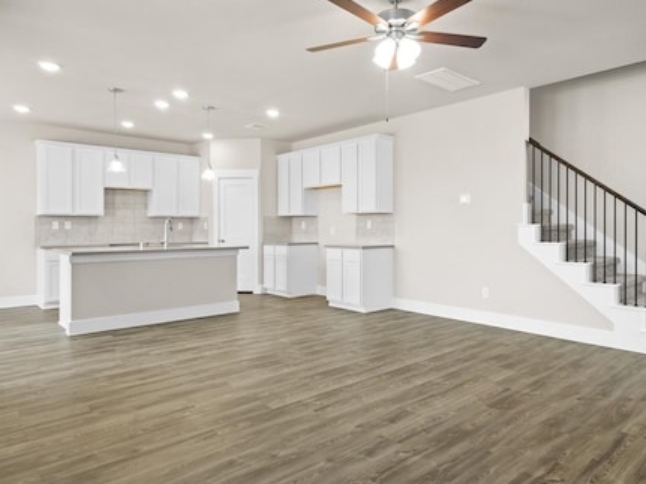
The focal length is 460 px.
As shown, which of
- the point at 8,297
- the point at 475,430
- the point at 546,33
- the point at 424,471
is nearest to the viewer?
the point at 424,471

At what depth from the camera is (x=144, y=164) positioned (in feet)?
26.7

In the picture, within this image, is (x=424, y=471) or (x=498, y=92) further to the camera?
(x=498, y=92)

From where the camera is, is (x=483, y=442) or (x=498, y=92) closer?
(x=483, y=442)

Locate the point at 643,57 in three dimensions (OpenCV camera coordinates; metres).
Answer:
(3.04, -1.74, 4.11)

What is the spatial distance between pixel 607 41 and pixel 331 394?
373cm

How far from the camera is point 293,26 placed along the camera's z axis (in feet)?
11.9

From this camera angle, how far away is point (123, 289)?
5.65 metres

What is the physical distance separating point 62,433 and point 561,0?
4288mm

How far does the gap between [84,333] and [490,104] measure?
544cm

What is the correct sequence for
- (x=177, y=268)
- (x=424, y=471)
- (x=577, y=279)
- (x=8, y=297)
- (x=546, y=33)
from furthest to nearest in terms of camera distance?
(x=8, y=297) → (x=177, y=268) → (x=577, y=279) → (x=546, y=33) → (x=424, y=471)

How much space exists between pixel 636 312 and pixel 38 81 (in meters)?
6.71

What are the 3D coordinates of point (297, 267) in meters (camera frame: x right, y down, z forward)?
(-0.42, 0.44, 8.06)

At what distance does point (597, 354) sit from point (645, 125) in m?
2.71

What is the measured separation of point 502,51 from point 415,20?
1.62m

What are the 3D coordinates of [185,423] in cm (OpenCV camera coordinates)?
(-84, 112, 294)

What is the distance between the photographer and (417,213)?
21.3 feet

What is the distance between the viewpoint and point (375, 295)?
21.7ft

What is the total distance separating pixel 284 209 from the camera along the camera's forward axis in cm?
853

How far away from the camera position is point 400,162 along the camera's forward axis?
6717 mm

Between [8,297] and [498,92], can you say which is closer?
[498,92]

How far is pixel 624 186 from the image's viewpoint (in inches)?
203

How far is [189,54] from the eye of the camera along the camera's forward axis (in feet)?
14.3
